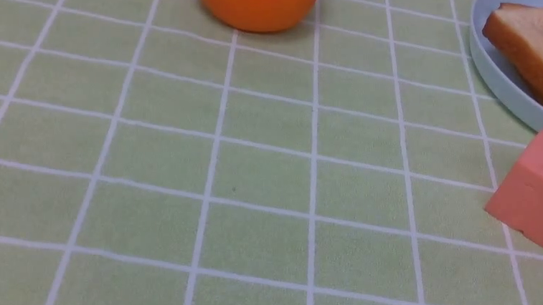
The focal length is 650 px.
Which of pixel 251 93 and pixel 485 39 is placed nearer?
pixel 251 93

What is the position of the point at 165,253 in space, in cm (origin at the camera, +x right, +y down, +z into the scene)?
(-4.2, 4.0, 25.5)

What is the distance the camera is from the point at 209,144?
0.999ft

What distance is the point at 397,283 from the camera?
0.27 metres

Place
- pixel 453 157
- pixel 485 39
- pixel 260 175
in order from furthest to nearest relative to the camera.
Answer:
1. pixel 485 39
2. pixel 453 157
3. pixel 260 175

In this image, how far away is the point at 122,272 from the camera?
244 millimetres

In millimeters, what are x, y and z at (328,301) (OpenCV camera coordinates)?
(23, 59, 254)

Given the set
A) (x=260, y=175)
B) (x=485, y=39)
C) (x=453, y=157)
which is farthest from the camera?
(x=485, y=39)

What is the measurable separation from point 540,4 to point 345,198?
258 mm

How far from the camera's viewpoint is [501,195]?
303 millimetres

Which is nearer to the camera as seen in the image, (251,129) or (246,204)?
(246,204)

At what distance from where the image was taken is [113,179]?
27.7cm

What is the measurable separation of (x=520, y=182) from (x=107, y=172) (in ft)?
0.60

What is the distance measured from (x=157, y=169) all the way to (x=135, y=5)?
5.04 inches

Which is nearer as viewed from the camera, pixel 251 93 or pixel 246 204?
pixel 246 204

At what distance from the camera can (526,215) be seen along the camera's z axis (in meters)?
0.30

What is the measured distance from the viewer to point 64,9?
0.36 m

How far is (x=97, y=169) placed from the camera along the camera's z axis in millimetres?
279

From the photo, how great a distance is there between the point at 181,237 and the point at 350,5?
0.743ft

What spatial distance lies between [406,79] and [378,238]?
0.13 metres

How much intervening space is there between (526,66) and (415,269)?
0.15m

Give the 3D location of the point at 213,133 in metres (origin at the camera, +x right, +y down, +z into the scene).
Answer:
(-0.028, -0.009, 0.311)

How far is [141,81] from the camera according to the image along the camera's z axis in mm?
326
